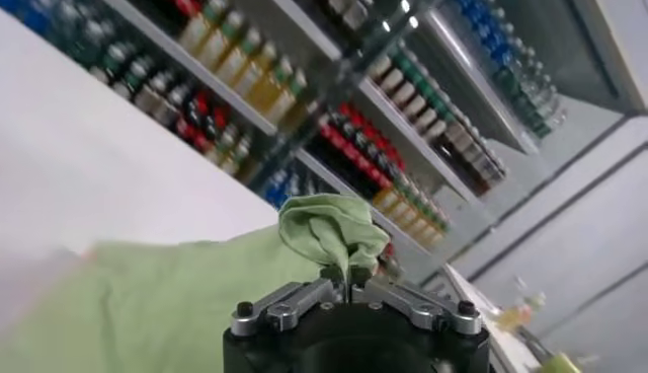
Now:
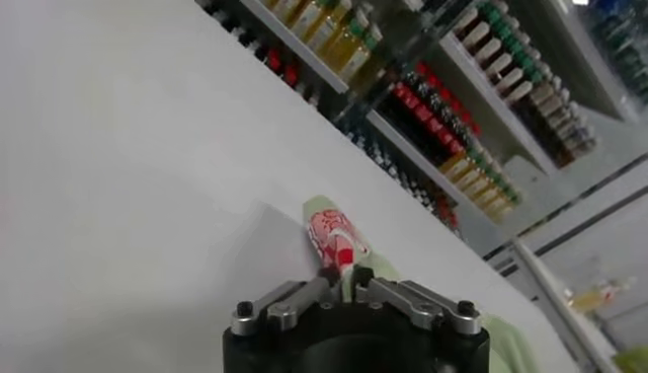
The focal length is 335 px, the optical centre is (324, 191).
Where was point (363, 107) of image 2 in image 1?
[293, 148]
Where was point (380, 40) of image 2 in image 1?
[304, 86]
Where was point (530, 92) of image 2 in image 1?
[445, 130]
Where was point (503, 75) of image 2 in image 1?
[419, 115]
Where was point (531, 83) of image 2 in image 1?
[444, 122]
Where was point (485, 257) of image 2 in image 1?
[420, 284]
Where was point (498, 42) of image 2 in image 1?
[411, 86]
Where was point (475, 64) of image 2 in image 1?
[393, 106]
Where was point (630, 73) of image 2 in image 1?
[524, 113]
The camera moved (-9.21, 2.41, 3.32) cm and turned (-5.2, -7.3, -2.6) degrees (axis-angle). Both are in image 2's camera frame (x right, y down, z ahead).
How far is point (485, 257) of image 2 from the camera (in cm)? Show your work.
In image 1: (420, 284)
Lens distortion: small
Corrected for the turn = (420, 284) rotated by (5.2, 7.3, 2.6) degrees = (462, 261)
Disparity in x = 462 - 485 = -23 px
Pixels from centre = 462 - 324 = 138 px
Depth = (focal length × move right - pixels from centre × move ahead) / disparity = (335 × (-9.21) - 138 × 3.32) / (-23) = (-3085.35 - 458.16) / (-23) = -3543.51 / (-23) = 154.1 cm
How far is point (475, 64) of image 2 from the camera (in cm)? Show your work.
In image 1: (393, 106)
Lens distortion: small
Corrected for the turn = (393, 106) rotated by (5.2, 7.3, 2.6) degrees = (446, 73)
Disparity in x = 446 - 475 = -29 px
Pixels from centre = 446 - 324 = 122 px
Depth = (focal length × move right - pixels from centre × move ahead) / disparity = (335 × (-9.21) - 122 × 3.32) / (-29) = (-3085.35 - 405.04) / (-29) = -3490.39 / (-29) = 120.4 cm
